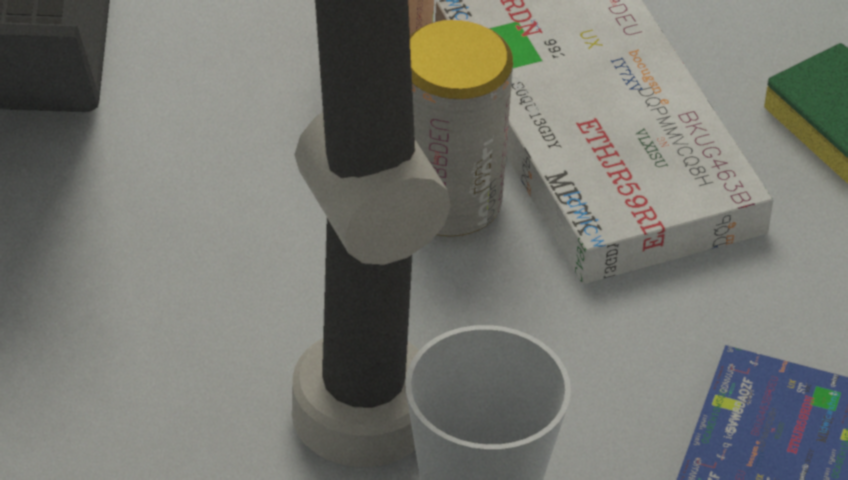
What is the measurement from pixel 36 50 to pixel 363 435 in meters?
0.289

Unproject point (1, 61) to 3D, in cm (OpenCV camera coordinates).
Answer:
(-24.4, -10.3, 206.7)

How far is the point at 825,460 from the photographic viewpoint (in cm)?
201.7

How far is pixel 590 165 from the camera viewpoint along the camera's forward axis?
2.144 m

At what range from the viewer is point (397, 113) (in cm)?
183.8

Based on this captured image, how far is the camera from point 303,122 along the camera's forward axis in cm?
220.3

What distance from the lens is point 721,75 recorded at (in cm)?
224.7

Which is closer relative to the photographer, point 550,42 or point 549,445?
point 549,445

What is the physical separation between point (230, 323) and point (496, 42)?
225mm

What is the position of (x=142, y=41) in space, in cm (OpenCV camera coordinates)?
(-17.6, -12.4, 224.7)

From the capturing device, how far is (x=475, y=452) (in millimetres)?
1907

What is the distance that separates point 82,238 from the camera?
212.7 cm

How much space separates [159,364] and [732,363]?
1.082 feet

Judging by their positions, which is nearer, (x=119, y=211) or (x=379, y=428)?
(x=379, y=428)

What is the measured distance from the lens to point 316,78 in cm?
223.0

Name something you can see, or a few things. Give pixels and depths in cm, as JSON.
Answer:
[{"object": "can", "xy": [463, 116], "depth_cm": 206.3}]

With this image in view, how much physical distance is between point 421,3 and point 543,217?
6.06 inches
